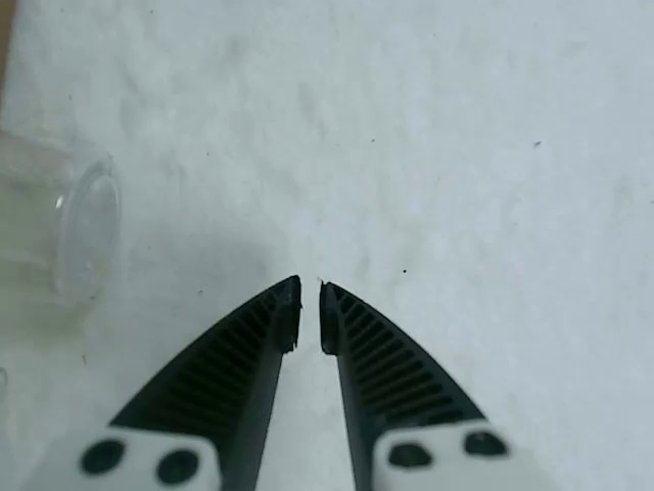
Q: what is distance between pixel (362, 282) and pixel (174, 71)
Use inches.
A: I get 4.1 in.
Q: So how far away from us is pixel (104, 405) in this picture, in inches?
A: I'd say 6.1 in.
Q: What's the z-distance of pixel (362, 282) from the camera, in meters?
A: Pixel (362, 282) sits about 0.175 m away.
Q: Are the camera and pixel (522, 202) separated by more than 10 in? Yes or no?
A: no
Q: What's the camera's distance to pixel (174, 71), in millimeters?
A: Somewhere near 168 mm.
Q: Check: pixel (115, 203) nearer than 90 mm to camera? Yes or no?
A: no
